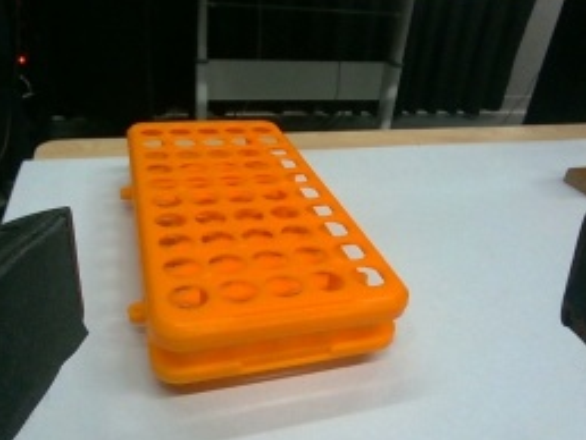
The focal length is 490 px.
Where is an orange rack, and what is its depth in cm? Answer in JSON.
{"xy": [253, 243], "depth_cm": 27.2}
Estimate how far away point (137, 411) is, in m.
0.223
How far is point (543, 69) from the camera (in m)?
1.565
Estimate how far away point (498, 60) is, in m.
2.600
